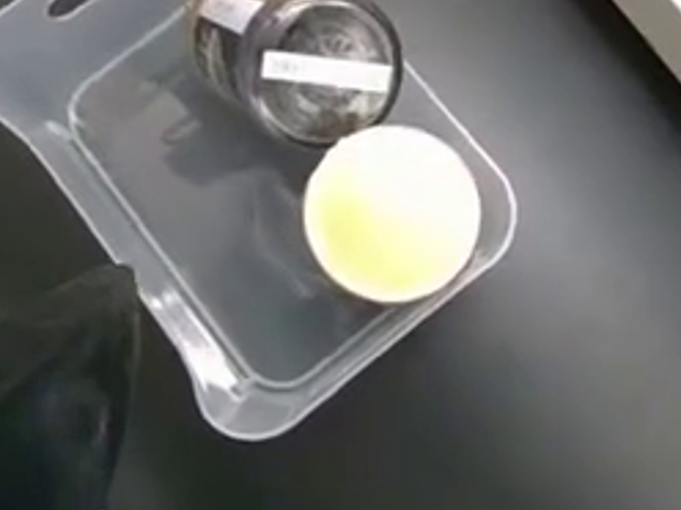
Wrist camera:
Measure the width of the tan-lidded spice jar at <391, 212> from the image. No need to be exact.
58 millimeters
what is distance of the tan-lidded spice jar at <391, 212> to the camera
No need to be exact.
290 millimeters
